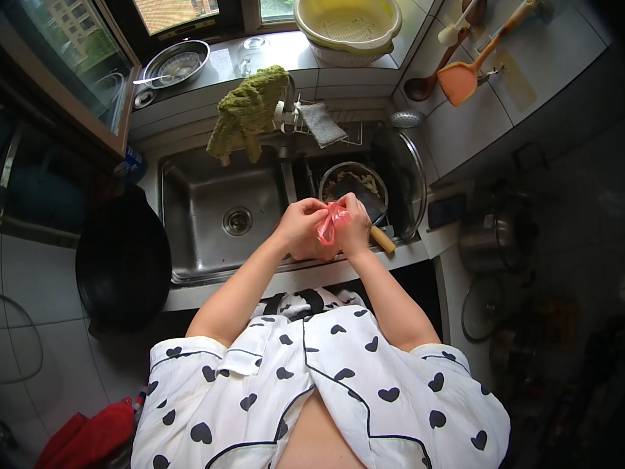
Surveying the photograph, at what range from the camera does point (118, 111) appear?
376 millimetres

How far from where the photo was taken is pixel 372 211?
67.5 cm

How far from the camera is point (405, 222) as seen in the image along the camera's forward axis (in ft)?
2.283

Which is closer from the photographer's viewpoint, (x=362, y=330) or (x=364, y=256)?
(x=362, y=330)

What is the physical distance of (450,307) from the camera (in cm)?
63.2

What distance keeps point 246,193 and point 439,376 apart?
2.627ft

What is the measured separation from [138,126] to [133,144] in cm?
6.6

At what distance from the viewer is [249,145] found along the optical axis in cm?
46.3

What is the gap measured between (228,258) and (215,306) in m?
0.506

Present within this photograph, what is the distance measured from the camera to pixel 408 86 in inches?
19.97

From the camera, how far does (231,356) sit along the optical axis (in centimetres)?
24.7

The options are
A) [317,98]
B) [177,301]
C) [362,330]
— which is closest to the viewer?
[362,330]

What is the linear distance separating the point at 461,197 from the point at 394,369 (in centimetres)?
62.0

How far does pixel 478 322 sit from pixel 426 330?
487mm

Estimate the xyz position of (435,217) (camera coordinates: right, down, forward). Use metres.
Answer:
(0.376, -0.048, 0.659)

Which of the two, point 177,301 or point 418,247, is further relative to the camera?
point 418,247

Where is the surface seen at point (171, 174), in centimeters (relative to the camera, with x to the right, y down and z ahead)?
(-46.4, -19.7, 67.6)

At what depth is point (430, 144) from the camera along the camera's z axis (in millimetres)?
566

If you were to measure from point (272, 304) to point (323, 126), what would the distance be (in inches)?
16.64

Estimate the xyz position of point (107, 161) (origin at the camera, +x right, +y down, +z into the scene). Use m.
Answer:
(-0.477, -0.170, 0.388)

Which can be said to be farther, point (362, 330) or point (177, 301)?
point (177, 301)

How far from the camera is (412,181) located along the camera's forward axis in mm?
668

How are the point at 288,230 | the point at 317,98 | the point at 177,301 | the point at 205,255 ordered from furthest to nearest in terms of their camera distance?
the point at 205,255, the point at 317,98, the point at 177,301, the point at 288,230
